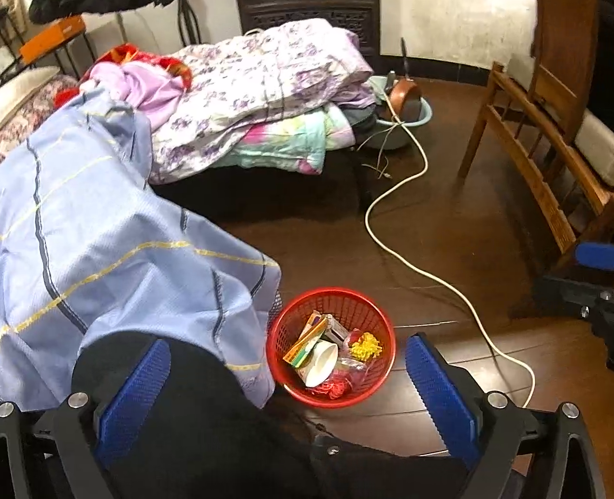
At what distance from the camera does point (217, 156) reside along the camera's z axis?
0.61 meters

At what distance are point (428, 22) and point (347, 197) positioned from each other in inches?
47.07

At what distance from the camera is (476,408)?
0.209 feet

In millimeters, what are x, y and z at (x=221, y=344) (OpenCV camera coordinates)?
(-78, 88, 259)

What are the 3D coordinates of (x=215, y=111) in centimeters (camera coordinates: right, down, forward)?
(-19.0, -29.5, 56.3)

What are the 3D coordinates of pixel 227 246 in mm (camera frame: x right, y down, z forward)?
(-96, -4, 349)

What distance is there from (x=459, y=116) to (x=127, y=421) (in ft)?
4.94

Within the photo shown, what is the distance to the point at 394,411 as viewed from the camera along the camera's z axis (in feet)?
1.81

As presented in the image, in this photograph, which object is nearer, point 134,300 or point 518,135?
point 134,300

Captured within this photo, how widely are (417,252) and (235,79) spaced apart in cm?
62.7

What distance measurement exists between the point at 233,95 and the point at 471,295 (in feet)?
2.44

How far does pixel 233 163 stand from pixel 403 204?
511 millimetres

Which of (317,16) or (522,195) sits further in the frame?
(317,16)

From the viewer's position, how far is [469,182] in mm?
910

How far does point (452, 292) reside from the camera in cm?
69.2

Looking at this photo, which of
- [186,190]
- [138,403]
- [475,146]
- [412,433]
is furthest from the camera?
[186,190]

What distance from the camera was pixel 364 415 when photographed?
55.2 cm

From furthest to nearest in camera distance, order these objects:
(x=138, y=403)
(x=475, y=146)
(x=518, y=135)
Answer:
1. (x=475, y=146)
2. (x=518, y=135)
3. (x=138, y=403)

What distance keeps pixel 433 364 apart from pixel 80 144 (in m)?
0.43

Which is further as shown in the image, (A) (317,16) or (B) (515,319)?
(A) (317,16)

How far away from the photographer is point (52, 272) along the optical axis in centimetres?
17.9

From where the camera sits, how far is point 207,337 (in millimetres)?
244

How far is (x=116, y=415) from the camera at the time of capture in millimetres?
60
